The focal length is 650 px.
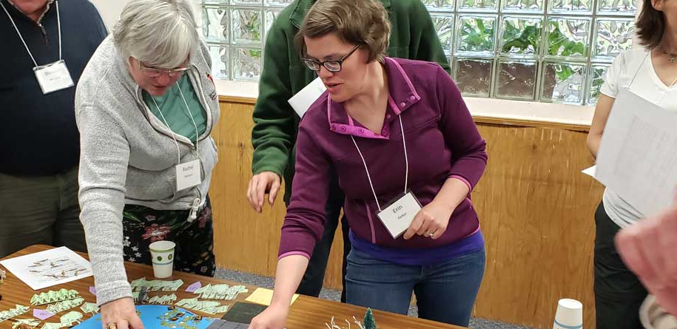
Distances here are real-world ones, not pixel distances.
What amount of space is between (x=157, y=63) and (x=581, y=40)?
6.43 feet

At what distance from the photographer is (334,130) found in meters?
1.63

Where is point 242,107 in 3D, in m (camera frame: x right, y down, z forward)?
(-0.49, -0.29, 3.32)

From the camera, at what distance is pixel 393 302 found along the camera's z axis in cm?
170

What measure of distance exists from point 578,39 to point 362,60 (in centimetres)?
162

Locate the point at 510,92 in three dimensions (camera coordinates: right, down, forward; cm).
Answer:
(77, -32, 299)

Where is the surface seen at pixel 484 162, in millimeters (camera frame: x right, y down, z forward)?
(381, -5, 1741)

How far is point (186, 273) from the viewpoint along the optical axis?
183 centimetres

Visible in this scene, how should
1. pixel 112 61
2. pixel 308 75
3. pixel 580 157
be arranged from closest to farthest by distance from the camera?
pixel 112 61, pixel 308 75, pixel 580 157

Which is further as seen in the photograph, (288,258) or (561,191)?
(561,191)

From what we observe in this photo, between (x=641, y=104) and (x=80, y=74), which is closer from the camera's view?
(x=641, y=104)

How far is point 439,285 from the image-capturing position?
1.72 metres

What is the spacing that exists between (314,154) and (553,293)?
183 centimetres

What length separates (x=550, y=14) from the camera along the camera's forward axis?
9.39ft

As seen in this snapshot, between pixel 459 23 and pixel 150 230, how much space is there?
1.77 m

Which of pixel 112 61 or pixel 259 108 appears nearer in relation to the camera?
pixel 112 61

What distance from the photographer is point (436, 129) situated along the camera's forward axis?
1.69 m

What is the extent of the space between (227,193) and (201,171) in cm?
159

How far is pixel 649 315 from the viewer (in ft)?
2.14

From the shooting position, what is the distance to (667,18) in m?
2.12

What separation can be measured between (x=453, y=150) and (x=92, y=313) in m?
1.02

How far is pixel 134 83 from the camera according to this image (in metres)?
1.67

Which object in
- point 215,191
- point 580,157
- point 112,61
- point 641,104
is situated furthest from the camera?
point 215,191
